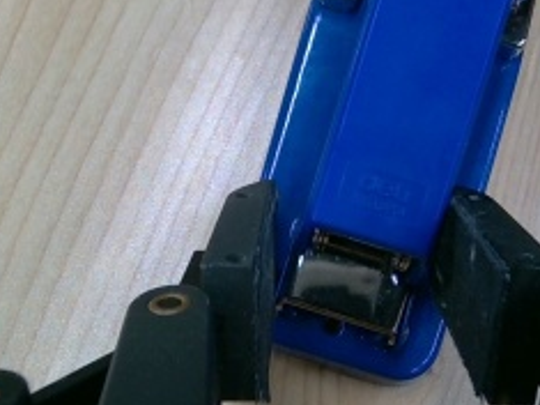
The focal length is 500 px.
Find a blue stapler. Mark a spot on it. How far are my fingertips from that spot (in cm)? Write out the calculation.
Where the fingertips would meet: at (348, 249), depth ~ 11.4 cm
Blue stapler: at (414, 31), depth ~ 8.1 cm
Forward = object depth - fingertip depth = 8.1 - 11.4 = -3.3 cm
Right of the fingertips ~ 0.8 cm
Down from the fingertips ~ -3.8 cm
Total distance = sqrt(forward**2 + right**2 + down**2) = sqrt((-3.3)**2 + 0.8**2 + (-3.8)**2) = 5.1 cm
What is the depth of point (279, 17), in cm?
14.0
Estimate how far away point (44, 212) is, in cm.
12.3
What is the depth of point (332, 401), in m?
0.114
